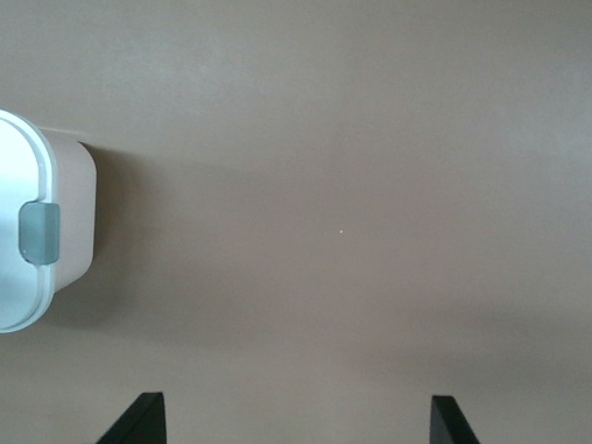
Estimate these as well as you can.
In the left-right direction, the lid at (7, 209) is displaced from the claw by 31.8 centimeters to the left.
The forward offset of the lid at (7, 209) from the gripper's fingertips along the tool axis is 30.4 centimeters.
